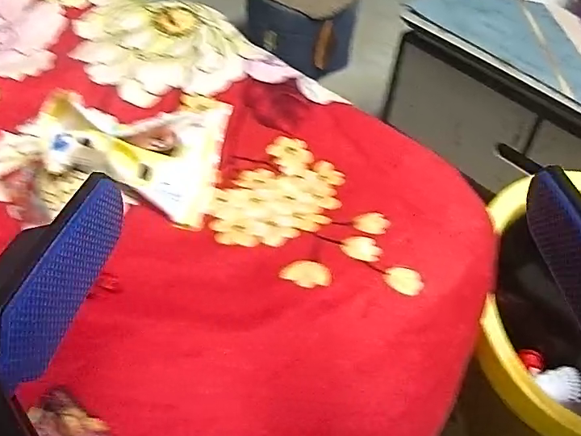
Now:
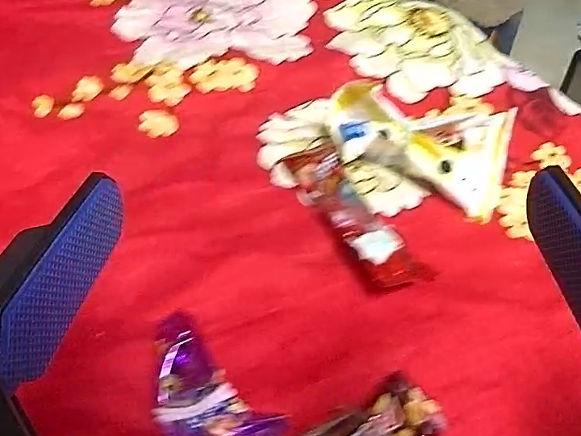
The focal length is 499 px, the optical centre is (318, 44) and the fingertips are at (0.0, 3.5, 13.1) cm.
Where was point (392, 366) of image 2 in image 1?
[60, 380]
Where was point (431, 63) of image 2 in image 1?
[168, 64]
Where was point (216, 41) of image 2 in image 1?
out of view
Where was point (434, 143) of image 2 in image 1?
[138, 148]
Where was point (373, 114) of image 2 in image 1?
[80, 123]
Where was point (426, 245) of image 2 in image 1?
[122, 255]
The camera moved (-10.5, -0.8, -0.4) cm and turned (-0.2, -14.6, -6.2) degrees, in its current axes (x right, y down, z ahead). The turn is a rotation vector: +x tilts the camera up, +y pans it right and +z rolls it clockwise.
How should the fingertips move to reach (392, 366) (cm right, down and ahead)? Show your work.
Match in image 1: (60, 380)
Lens distortion: too large to triangulate
Depth ≈ 16.9 cm
Right of the camera ≈ 3.0 cm
Down from the camera ≈ 13.0 cm
Offset = (right, down, depth) - fingertips = (3.0, 13.0, 16.9) - (0.0, 3.5, 13.1) = (3.0, 9.5, 3.8) cm
Between the fingers? no
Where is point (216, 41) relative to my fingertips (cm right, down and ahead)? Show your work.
Match in image 1: out of view, so can't triangulate
Depth ≈ 38.2 cm
Right of the camera = (x - centre x) · depth / focal length = (216 - 318) · 38.2 / 499 = -7.8 cm
Down from the camera = (y - centre y) · depth / focal length = (41 - 44) · 38.2 / 499 = -0.2 cm
Offset = (right, down, depth) - fingertips = (-7.8, -0.2, 38.2) - (0.0, 3.5, 13.1) = (-7.8, -3.7, 25.1) cm
Between the fingers? no
